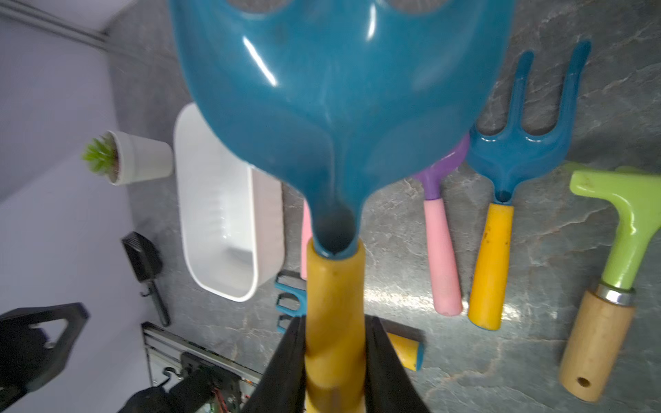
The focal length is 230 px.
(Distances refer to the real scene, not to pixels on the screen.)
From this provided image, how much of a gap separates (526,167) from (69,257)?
85.0 cm

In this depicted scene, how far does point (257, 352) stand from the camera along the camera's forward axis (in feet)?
1.31

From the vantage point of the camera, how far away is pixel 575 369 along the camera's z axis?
0.17 metres

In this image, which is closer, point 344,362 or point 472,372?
point 344,362

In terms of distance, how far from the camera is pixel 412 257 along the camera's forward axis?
25.1cm

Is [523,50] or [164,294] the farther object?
[164,294]

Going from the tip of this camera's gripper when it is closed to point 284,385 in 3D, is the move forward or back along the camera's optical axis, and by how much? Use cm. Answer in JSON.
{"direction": "back", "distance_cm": 4.0}

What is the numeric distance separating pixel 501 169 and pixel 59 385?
91.4 cm

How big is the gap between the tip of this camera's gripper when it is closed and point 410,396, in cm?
4.8

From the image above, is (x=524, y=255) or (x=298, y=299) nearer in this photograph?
(x=524, y=255)

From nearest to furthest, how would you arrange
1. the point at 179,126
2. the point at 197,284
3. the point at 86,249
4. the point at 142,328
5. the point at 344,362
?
the point at 344,362 < the point at 179,126 < the point at 197,284 < the point at 86,249 < the point at 142,328

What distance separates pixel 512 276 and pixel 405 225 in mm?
101

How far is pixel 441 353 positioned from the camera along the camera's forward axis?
245 mm

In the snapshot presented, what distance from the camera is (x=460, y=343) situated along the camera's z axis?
0.770 feet

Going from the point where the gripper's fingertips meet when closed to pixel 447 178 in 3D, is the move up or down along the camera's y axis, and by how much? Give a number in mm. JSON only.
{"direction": "up", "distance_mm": 71}

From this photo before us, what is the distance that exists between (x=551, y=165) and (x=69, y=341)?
1.351ft

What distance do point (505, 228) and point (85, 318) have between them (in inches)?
13.97

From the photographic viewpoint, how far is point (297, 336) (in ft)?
0.24

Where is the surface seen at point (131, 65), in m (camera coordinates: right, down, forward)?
(-0.468, -0.293, 0.539)

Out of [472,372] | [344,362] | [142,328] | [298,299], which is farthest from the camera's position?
[142,328]

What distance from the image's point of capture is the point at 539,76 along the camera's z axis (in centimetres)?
18.7

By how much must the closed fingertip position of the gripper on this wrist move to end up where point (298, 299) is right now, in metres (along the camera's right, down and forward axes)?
(-0.045, 0.072, 0.215)

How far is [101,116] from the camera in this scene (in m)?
0.59

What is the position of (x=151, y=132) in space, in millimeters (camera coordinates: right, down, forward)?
(-407, -143, 520)

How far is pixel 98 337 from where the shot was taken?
22.38 inches

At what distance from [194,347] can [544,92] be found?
0.69 metres

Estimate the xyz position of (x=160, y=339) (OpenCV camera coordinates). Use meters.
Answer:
(-0.436, 0.329, 0.589)
